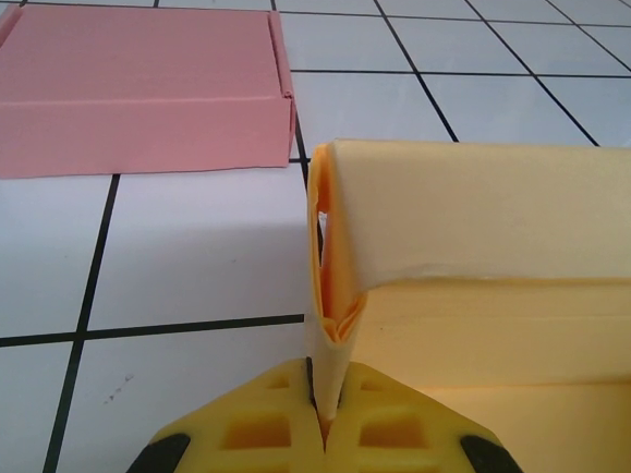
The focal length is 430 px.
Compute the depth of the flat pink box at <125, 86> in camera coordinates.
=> 204 millimeters
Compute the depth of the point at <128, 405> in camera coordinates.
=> 151 millimeters
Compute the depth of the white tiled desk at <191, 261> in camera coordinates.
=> 193 millimeters
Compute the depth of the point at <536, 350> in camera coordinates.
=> 139 millimeters
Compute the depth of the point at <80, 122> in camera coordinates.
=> 200 millimeters
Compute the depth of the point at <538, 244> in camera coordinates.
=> 74 millimeters
